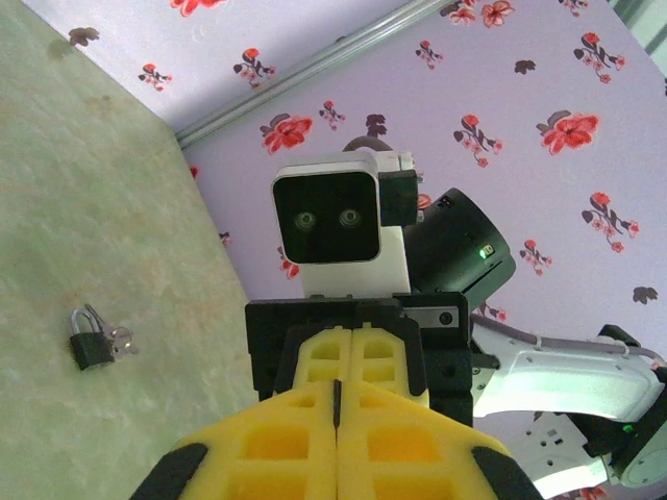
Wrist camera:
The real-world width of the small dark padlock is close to 0.025 m.
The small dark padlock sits 0.320 m from the camera.
